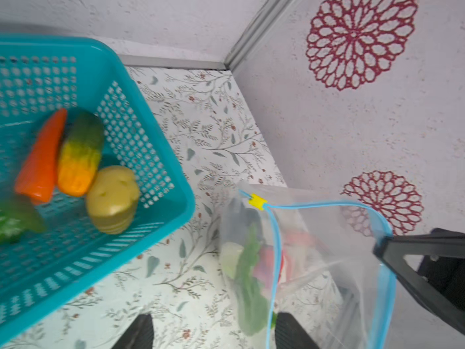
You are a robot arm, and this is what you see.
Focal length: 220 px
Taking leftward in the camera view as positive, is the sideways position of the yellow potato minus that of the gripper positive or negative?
positive
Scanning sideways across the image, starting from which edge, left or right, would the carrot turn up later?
right
